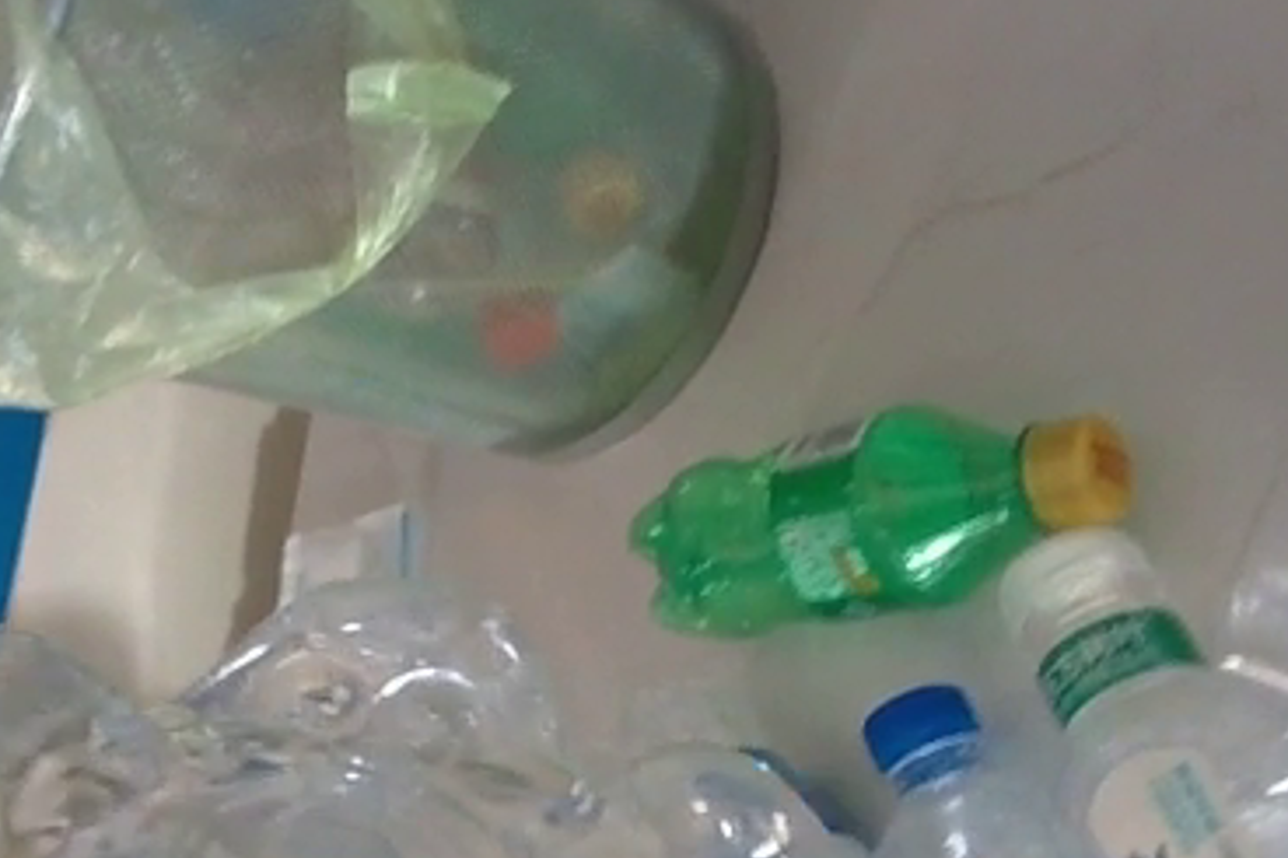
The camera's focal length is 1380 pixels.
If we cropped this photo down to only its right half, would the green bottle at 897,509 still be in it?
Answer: yes
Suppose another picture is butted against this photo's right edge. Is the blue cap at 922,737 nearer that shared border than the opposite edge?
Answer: yes
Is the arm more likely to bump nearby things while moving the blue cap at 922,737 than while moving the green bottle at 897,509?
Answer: no
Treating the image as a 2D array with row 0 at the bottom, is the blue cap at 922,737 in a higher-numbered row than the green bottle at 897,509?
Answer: no
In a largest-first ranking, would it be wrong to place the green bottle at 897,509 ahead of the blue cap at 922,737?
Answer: no
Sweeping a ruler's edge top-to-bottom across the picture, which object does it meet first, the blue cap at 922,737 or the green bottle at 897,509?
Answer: the green bottle
